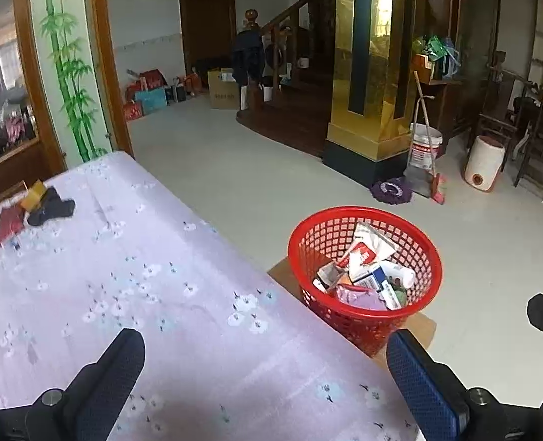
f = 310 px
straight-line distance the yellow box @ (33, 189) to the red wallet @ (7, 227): 10.7 cm.
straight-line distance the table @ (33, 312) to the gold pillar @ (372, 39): 193.8 cm.
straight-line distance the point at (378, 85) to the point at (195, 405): 187.3 cm.
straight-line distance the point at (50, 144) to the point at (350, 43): 171.5 cm.
